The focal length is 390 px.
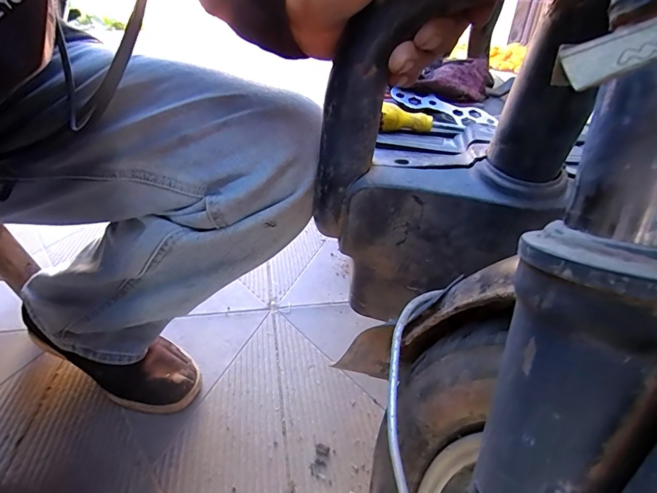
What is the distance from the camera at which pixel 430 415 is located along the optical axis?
23.6 centimetres

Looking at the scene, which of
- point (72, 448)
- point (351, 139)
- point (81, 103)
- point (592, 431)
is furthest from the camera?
point (72, 448)

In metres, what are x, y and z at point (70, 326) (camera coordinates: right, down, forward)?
(-0.296, 0.091, 0.446)

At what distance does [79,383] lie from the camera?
516mm

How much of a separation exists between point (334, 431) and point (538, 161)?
1.237ft

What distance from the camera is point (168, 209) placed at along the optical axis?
13.41 inches

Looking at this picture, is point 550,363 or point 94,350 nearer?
point 550,363

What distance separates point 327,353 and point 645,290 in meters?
0.53

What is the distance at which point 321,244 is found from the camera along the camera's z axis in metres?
0.86

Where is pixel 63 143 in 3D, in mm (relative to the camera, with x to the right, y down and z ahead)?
(-220, -85, 323)

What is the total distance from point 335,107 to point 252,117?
82mm

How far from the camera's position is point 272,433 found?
1.542 ft

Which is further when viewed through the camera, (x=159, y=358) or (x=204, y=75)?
(x=159, y=358)

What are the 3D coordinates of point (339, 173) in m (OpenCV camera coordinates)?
(0.008, -0.053, 0.280)

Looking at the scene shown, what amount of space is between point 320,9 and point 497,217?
0.18 metres

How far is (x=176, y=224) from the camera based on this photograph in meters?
0.35

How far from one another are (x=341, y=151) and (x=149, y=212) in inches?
7.40

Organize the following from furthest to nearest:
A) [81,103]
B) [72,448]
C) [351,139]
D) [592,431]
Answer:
1. [72,448]
2. [81,103]
3. [351,139]
4. [592,431]

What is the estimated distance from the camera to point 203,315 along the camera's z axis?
64.2cm

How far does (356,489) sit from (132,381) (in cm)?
29.7

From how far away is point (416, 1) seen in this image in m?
0.21

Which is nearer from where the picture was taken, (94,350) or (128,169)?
(128,169)

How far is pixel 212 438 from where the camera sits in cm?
46.2
